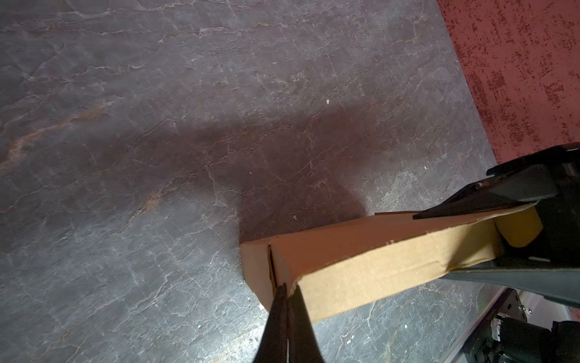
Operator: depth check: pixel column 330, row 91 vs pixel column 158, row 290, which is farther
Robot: pixel column 330, row 91
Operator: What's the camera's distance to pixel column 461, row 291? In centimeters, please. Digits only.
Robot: 37.6
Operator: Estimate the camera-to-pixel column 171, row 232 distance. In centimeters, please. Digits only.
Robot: 21.5
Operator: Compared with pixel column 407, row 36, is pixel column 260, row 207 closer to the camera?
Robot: yes
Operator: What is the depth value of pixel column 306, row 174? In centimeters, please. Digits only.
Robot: 29.1
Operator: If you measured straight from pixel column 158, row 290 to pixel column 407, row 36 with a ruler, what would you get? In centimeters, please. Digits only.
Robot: 61.2
